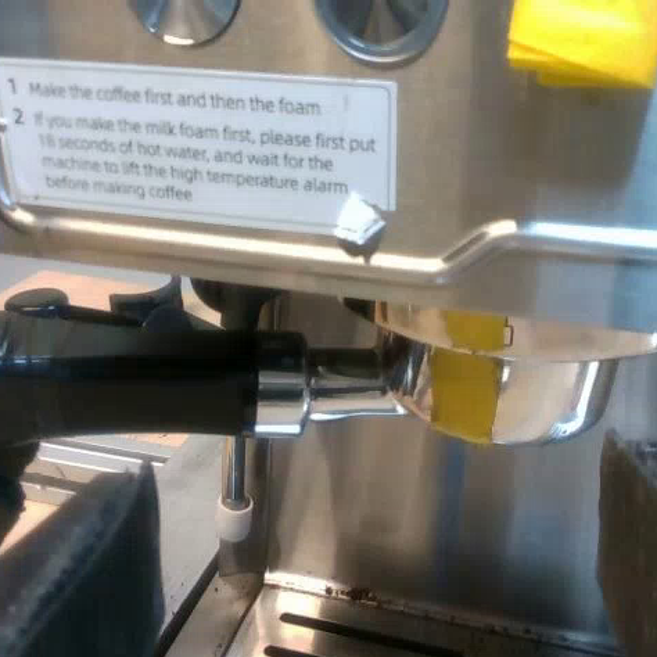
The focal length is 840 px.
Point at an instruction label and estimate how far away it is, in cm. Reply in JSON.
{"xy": [193, 140], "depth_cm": 14.5}
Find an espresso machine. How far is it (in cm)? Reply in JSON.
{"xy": [567, 265], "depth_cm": 13.8}
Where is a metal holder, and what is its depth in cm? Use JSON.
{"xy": [546, 399], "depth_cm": 18.6}
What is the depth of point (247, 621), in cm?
31.1
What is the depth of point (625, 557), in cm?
10.5
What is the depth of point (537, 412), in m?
0.19
